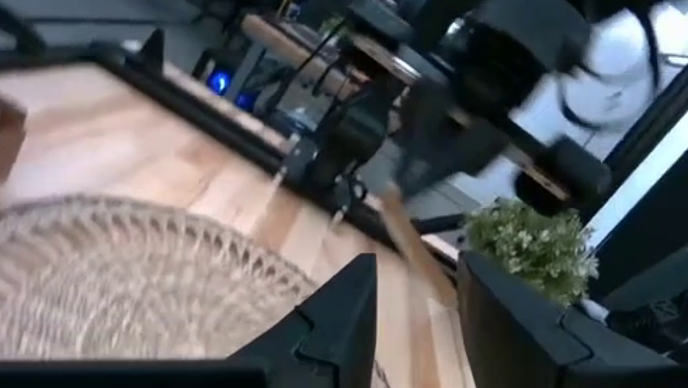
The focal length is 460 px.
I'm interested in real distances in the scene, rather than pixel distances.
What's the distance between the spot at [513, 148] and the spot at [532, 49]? 6 cm
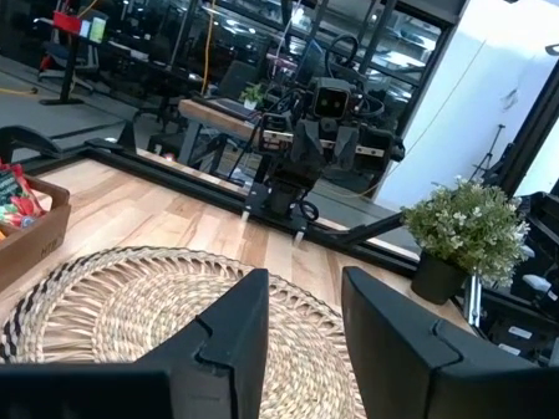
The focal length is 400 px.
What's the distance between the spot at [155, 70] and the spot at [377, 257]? 413 cm
